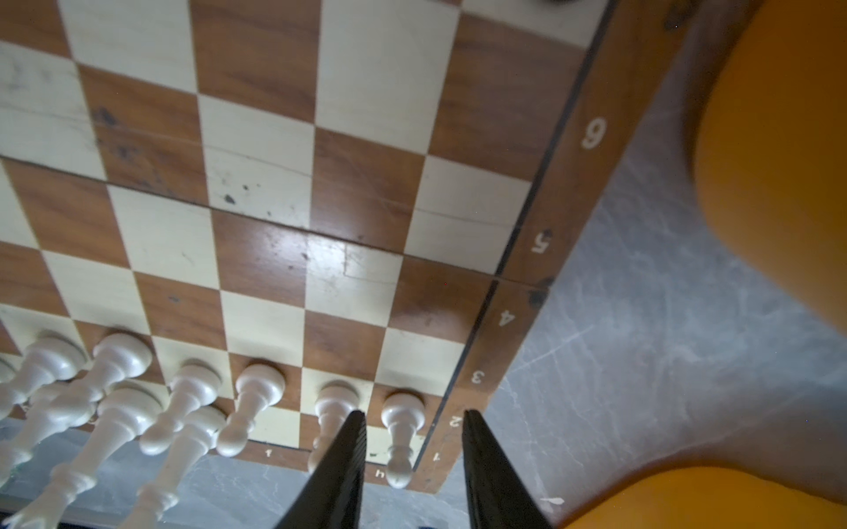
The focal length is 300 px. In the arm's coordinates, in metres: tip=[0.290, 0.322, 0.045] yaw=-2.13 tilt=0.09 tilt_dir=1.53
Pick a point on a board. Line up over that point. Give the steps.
Board: at (301, 186)
Going straight down, the gripper lands at: (413, 392)
Gap right in the picture ≈ -0.028 m
Gap up in the picture ≈ 0.069 m
Picture right, in the arm's axes = (cos(yaw), sin(yaw)) = (cos(-2.13), sin(-2.13)) = (-0.531, -0.848)
Picture up, in the arm's axes = (-sin(yaw), cos(yaw)) = (0.848, -0.531)
Move = gap right * picture right + gap up * picture up = -0.028 * (-0.531, -0.848) + 0.069 * (0.848, -0.531) = (0.073, -0.013) m
Goal = tip + move = (0.290, 0.322) + (0.073, -0.013) = (0.363, 0.309) m
Length of the move = sqrt(0.073^2 + (-0.013)^2) = 0.074 m
Lined up before moving (within 0.02 m)? 0.074 >= 0.02, so no
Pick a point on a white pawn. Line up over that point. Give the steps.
White pawn: at (260, 384)
Going straight down, the gripper lands at: (413, 392)
Gap right in the picture ≈ -0.051 m
Gap up in the picture ≈ 0.006 m
Picture right, in the arm's axes = (cos(yaw), sin(yaw)) = (cos(-2.13), sin(-2.13)) = (-0.531, -0.848)
Picture up, in the arm's axes = (-sin(yaw), cos(yaw)) = (0.848, -0.531)
Move = gap right * picture right + gap up * picture up = -0.051 * (-0.531, -0.848) + 0.006 * (0.848, -0.531) = (0.032, 0.040) m
Goal = tip + move = (0.290, 0.322) + (0.032, 0.040) = (0.322, 0.362) m
Length of the move = sqrt(0.032^2 + 0.040^2) = 0.051 m
Lined up before moving (within 0.02 m)? 0.051 >= 0.02, so no
